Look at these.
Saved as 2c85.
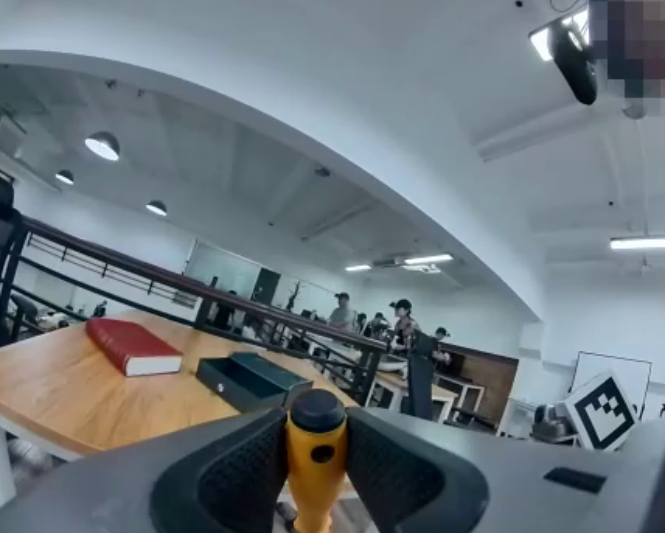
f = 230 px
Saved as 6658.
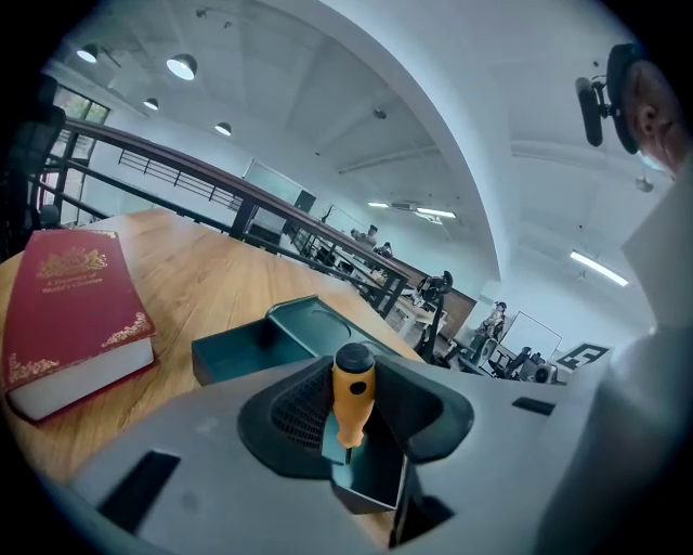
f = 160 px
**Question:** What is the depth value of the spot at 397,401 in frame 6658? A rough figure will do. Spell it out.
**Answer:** eight centimetres

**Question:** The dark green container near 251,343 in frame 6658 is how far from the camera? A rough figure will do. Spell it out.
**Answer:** twenty-one centimetres

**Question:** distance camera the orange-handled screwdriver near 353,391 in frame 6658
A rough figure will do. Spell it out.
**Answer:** nine centimetres

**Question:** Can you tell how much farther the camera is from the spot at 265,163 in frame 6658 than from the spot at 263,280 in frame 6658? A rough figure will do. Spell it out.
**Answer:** three hundred seventy-six centimetres

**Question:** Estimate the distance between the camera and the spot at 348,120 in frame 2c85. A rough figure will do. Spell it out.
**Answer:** one hundred seventy-seven centimetres

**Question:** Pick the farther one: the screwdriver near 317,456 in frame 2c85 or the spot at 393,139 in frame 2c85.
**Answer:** the spot at 393,139 in frame 2c85

